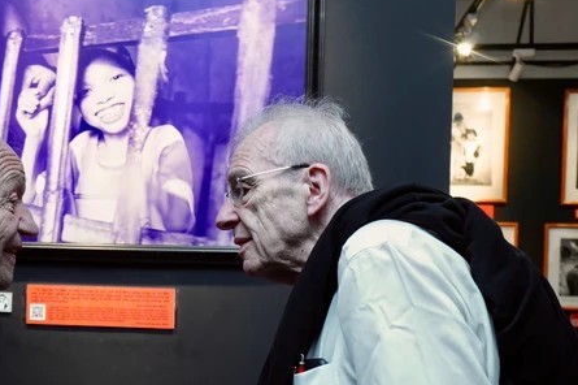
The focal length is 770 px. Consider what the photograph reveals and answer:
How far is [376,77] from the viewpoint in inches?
106

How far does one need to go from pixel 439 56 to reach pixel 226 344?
48.6 inches

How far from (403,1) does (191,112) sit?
82 centimetres

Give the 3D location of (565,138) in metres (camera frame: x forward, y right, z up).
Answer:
(6.36, 2.21, 0.43)

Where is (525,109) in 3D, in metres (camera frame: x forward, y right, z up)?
(6.39, 1.90, 0.66)

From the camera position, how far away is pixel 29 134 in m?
2.67

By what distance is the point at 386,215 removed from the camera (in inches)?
48.8

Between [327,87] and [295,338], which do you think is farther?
[327,87]

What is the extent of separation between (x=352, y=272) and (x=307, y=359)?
0.22m

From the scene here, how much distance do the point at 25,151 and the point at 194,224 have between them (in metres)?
0.66

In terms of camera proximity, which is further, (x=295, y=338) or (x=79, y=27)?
(x=79, y=27)

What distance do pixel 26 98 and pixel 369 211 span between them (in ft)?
5.97

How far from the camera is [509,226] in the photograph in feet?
20.8

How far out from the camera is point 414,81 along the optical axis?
2693mm

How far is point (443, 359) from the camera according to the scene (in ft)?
3.46

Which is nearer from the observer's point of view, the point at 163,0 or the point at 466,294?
the point at 466,294

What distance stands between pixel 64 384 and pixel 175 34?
131cm

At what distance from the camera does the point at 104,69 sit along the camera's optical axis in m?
2.67

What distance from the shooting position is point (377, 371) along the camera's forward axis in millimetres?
1075

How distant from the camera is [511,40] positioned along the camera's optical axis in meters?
6.73

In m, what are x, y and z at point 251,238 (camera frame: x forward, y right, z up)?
(1.60, -0.08, -0.10)
